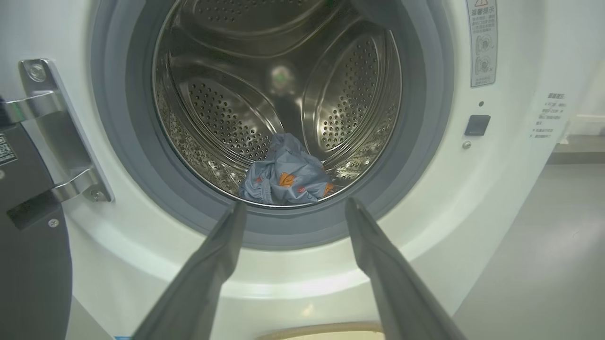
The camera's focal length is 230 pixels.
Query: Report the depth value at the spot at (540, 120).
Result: Approximately 0.224 m.
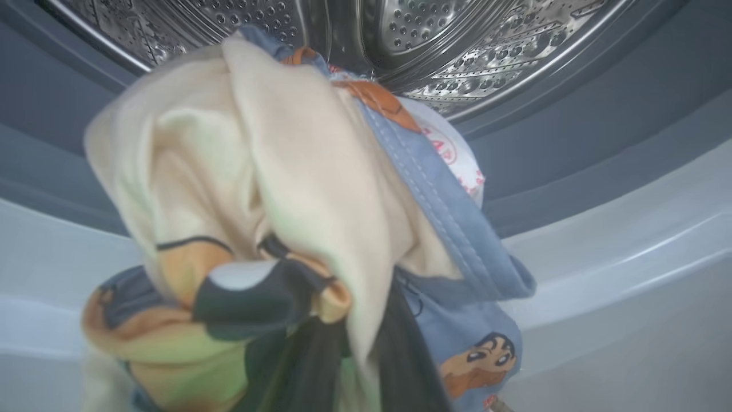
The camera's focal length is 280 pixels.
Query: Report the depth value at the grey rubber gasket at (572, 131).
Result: Approximately 0.120 m.
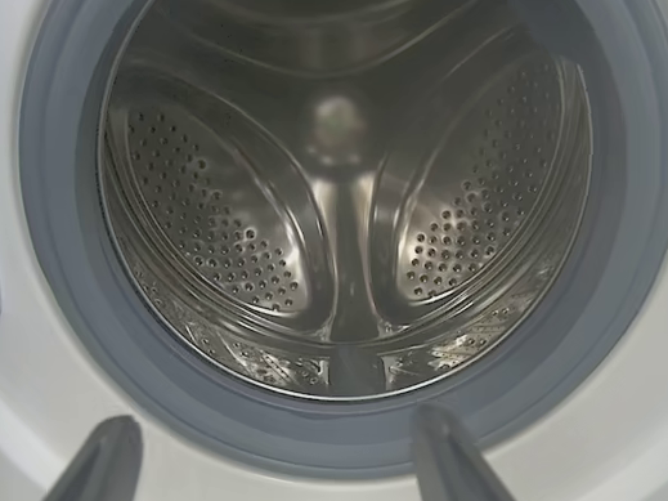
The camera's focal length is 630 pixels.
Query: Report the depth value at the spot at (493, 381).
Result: Approximately 0.391 m.
